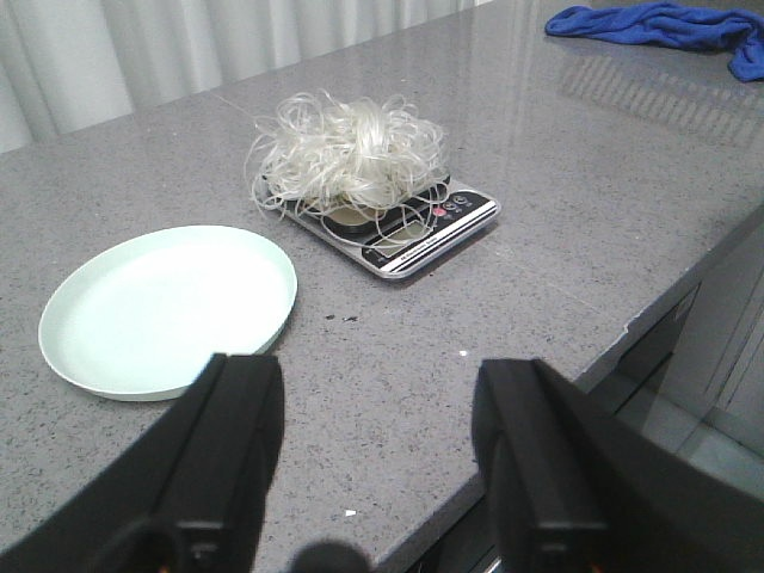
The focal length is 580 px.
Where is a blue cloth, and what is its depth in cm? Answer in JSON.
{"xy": [670, 24], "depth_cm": 91.0}
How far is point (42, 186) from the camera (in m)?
0.613
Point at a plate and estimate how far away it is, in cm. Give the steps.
Position in the image: (136, 321)
Edge pixels: (52, 370), (281, 250)
Apparent span = √((281 - 52)² + (370 - 250)²) = 259 px
Actual span ≈ 18.1 cm
Distance from the camera = focal length · actual span / apparent span = 580 · 18.1 / 259 = 40.5 cm
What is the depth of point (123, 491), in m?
0.074
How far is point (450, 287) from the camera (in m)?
0.473
